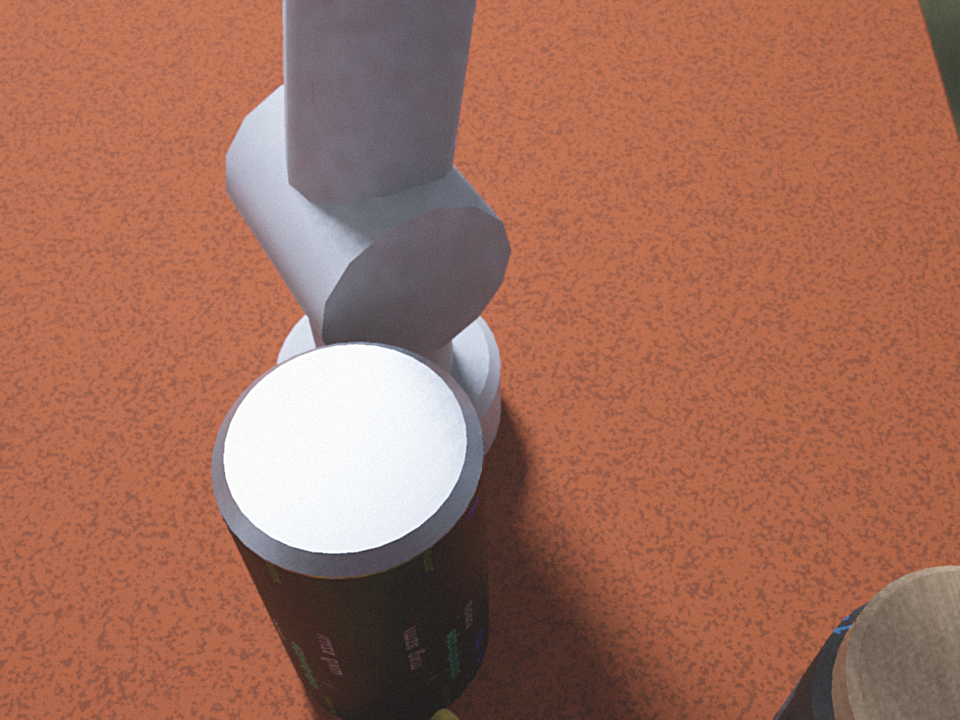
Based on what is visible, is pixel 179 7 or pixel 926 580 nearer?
pixel 926 580

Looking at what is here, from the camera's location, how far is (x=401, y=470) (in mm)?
244

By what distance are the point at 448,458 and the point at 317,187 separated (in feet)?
0.276

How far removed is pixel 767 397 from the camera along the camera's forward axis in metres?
0.400

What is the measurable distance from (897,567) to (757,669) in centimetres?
6.4

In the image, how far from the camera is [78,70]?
52.3 centimetres

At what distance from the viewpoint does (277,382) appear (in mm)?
260

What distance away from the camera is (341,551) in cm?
23.2

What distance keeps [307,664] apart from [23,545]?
13.8 cm

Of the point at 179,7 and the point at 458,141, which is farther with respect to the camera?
the point at 179,7

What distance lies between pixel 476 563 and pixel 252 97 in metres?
0.317

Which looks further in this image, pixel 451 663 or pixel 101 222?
pixel 101 222

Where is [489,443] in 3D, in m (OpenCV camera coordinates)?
(0.003, 0.031, 0.382)

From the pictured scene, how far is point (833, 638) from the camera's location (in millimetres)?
230

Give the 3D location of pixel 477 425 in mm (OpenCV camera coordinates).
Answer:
(-1, 16, 255)

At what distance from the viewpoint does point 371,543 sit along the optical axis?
0.766ft

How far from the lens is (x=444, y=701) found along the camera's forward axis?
323 millimetres

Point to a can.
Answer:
(363,525)
